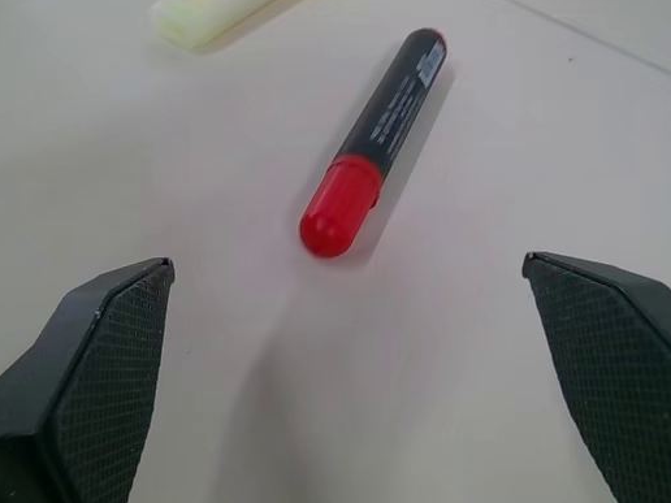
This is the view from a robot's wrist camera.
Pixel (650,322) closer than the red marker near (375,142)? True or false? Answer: True.
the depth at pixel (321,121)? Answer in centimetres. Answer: About 19.0 cm.
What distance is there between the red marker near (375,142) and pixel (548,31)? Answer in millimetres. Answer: About 139 mm.
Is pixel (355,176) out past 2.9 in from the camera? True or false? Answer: True.
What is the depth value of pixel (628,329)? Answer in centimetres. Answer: The depth is 7.3 cm.
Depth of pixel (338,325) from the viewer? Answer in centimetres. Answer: About 14.1 cm from the camera.
